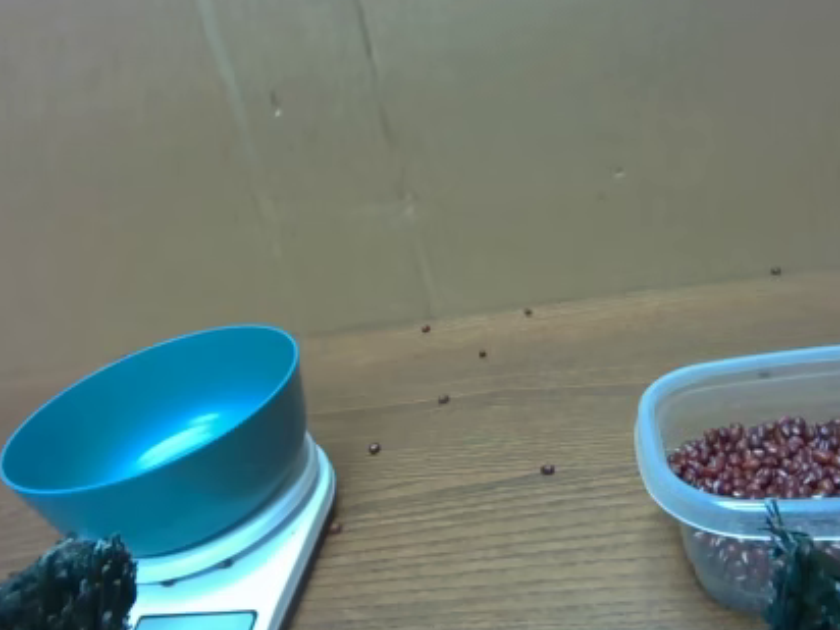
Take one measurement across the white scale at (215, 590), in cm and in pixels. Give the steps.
Actual span: about 7.2 cm
Opposite edges: (166, 554), (293, 606)
Span in pixels = sqrt((293 - 166)^2 + (606 - 554)^2) = 137 px
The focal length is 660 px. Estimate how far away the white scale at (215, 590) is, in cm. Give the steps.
Distance = focal length * actual span / span in pixels = 660 * 7.2 / 137 = 34.7 cm
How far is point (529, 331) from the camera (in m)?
0.585
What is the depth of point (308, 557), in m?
0.384
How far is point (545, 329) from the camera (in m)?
0.582
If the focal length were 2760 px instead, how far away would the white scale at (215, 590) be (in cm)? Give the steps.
Distance = focal length * actual span / span in pixels = 2760 * 7.2 / 137 = 145.1 cm
